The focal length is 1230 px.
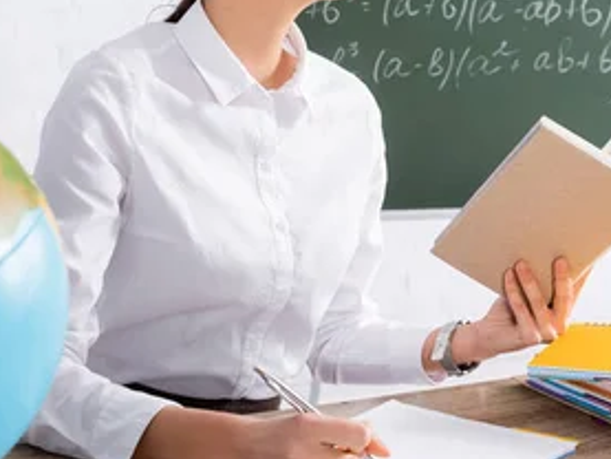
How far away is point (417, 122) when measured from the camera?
2.22 metres

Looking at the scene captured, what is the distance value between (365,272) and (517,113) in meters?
0.73

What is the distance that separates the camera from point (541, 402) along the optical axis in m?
1.24

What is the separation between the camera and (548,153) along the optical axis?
1.12 meters

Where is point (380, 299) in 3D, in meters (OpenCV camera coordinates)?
(0.20, 0.18, 3.29)

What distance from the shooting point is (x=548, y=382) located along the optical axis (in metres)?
1.25

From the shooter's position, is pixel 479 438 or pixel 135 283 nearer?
pixel 479 438

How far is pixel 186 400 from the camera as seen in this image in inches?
60.5

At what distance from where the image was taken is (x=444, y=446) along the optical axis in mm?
1095

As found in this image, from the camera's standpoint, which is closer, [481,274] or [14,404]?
[14,404]

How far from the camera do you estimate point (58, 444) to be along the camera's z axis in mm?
1136

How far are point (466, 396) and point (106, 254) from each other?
1.44 ft

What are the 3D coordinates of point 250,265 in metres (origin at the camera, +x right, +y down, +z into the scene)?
(-0.07, 0.04, 1.49)

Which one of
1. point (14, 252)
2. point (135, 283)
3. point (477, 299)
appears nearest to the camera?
point (14, 252)

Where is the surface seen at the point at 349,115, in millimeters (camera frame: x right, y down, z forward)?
(60, -153, 1650)

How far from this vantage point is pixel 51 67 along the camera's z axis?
9.60 feet

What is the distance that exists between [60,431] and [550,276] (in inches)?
20.3

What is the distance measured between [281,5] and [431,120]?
2.39 ft

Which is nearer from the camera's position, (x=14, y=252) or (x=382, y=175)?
(x=14, y=252)

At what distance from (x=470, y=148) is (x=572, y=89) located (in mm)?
230

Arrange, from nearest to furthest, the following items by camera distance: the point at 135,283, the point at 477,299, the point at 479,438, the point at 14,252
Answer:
the point at 14,252 → the point at 479,438 → the point at 135,283 → the point at 477,299

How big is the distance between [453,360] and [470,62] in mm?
941

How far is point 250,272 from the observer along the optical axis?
1.50 meters
